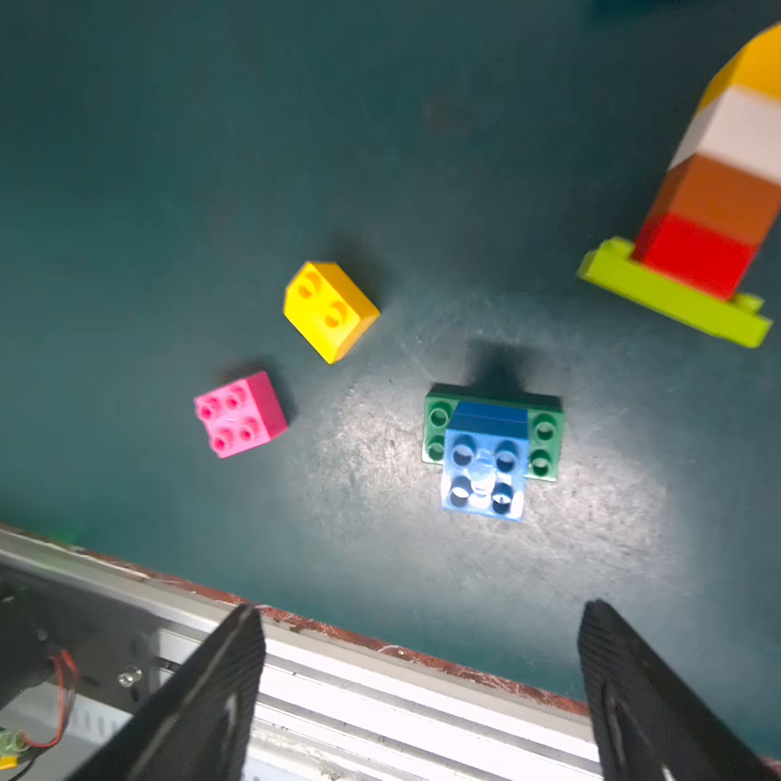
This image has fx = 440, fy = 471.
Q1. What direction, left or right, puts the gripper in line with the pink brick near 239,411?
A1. That's left.

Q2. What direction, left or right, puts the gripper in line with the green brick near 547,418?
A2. That's right.

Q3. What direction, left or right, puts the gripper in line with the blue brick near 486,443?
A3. That's right.

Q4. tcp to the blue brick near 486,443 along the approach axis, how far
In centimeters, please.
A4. Looks like 8.0 cm.

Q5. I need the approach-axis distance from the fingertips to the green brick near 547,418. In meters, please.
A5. 0.107 m ahead.

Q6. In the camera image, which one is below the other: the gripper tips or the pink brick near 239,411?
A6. In the camera image, the gripper tips are below the pink brick near 239,411.

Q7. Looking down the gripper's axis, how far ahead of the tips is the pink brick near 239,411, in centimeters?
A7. The pink brick near 239,411 is 13.0 cm ahead.

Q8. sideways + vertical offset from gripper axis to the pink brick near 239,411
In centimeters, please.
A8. It's 8.7 cm to the left and 2.2 cm down.

